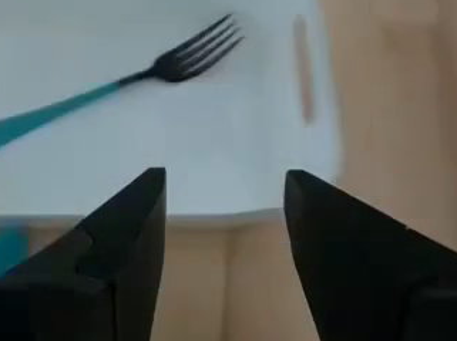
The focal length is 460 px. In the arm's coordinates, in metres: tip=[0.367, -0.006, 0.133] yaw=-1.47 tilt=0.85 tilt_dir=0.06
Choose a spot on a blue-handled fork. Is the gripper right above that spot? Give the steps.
Blue-handled fork: at (190, 60)
Going straight down, the gripper lands at: (199, 285)
Error right in the picture ≈ -0.005 m
Error up in the picture ≈ 0.125 m
Picture right, in the arm's axes = (cos(yaw), sin(yaw)) = (cos(-1.47), sin(-1.47)) = (0.101, -0.995)
Picture up, in the arm's axes = (-sin(yaw), cos(yaw)) = (0.995, 0.101)
Move = error right × picture right + error up × picture up = -0.005 × (0.101, -0.995) + 0.125 × (0.995, 0.101) = (0.124, 0.018) m
Goal = tip + move = (0.367, -0.006) + (0.124, 0.018) = (0.491, 0.012) m
Length of the move = √(0.124² + 0.018²) = 0.125 m
Lined up (within 0.02 m)? 0.125 ≥ 0.02, so no
